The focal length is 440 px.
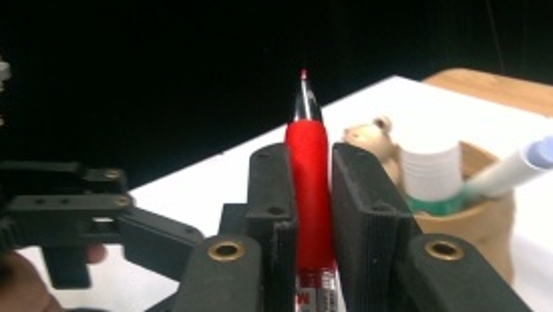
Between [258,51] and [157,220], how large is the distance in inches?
41.45

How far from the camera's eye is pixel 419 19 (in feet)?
4.528

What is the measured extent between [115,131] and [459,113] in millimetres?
850

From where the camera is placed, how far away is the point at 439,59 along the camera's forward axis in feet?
4.589

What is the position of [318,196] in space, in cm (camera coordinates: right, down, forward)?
(0.9, 0.9, 9.6)

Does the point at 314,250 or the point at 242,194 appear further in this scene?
the point at 242,194

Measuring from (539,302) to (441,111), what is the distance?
0.253 meters

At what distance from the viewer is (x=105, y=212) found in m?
0.169

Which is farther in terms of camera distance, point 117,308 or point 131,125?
point 131,125

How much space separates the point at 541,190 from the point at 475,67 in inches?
46.96

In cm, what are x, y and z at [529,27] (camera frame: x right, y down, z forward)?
(74.5, -38.0, 129.7)

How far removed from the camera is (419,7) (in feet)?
4.488

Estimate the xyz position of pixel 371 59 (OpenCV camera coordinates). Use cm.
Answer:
(28.9, -29.7, 135.0)

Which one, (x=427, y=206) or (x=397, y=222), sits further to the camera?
(x=427, y=206)

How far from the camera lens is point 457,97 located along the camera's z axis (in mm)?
473

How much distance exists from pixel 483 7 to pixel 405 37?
0.766 ft

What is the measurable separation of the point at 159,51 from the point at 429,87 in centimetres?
73.6

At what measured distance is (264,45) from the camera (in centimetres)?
118.0

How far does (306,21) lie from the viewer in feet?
3.989

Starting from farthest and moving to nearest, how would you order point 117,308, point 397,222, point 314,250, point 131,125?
1. point 131,125
2. point 117,308
3. point 314,250
4. point 397,222

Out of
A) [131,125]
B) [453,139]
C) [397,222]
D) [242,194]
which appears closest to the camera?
[397,222]

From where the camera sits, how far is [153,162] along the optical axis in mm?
1135

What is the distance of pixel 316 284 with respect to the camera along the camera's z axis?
90 mm
